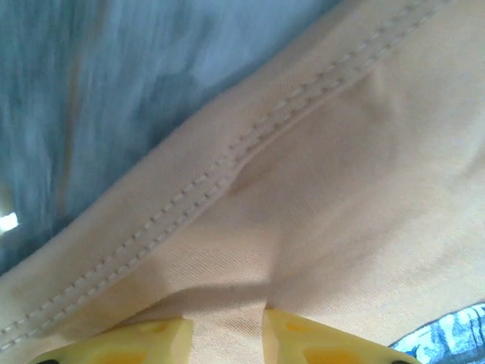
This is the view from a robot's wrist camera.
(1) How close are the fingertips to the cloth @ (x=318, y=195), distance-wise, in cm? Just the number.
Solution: 4.6
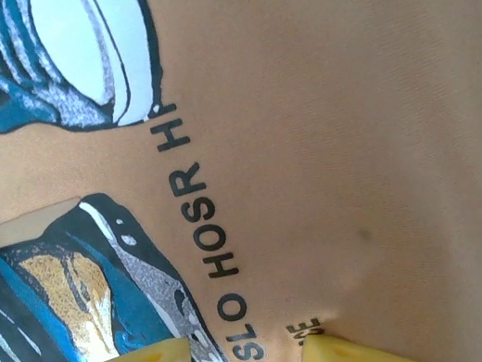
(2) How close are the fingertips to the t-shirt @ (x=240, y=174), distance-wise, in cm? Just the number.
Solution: 4.7
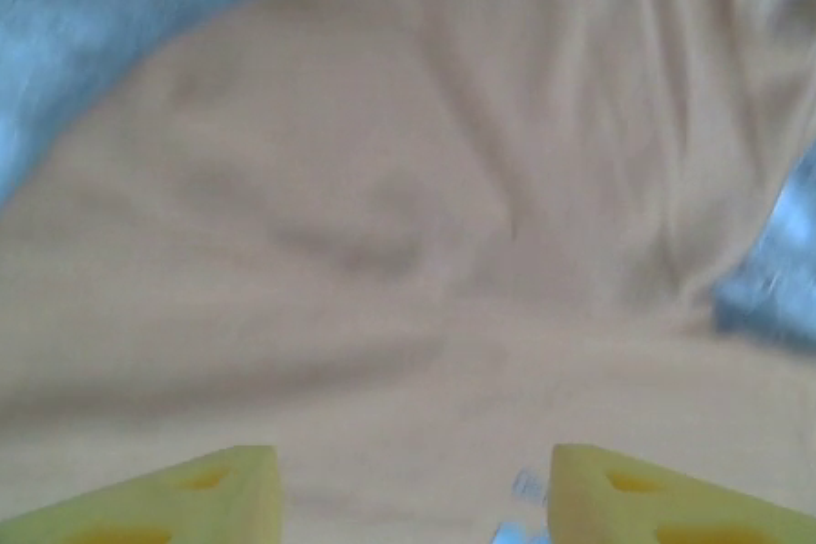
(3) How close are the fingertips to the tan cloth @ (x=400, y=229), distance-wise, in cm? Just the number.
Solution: 9.8
